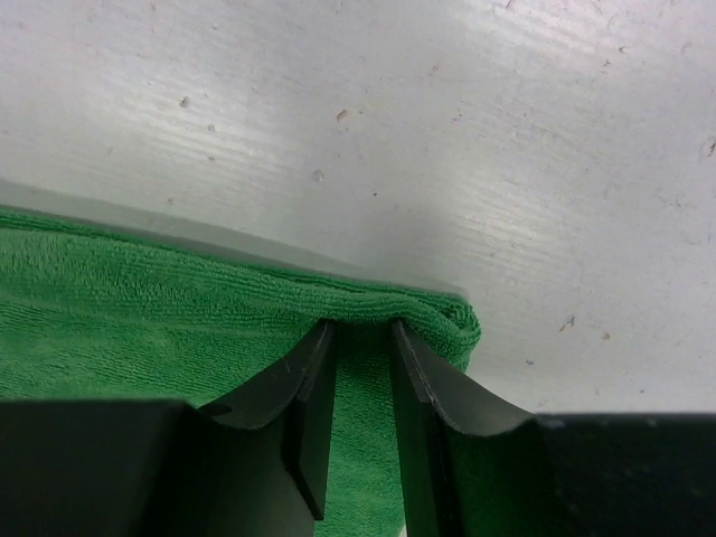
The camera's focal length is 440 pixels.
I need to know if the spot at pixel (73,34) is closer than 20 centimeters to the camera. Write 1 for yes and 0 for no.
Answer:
1
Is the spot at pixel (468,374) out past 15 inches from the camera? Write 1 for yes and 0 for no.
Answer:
0
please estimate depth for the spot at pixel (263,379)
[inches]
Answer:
Approx. 3.6 inches
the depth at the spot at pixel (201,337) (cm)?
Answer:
Approx. 16.3 centimeters
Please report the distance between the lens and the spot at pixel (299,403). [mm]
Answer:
Approx. 79 millimeters
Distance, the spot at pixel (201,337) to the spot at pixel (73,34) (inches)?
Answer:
Approx. 4.0 inches
